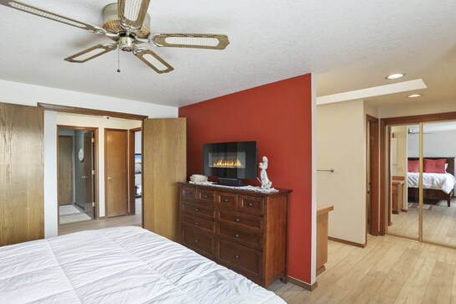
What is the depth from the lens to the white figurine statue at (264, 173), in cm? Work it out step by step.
Edges: (262, 156), (268, 189)
Physical size across the line of sight ~ 39.4 cm
Size in the image = sqrt((268 - 262)**2 + (189 - 156)**2) = 34 px
Focal length ~ 250 px
Distance from the camera = focal length * physical size / size in the image = 250 * 39.4 / 34 = 289.7 cm
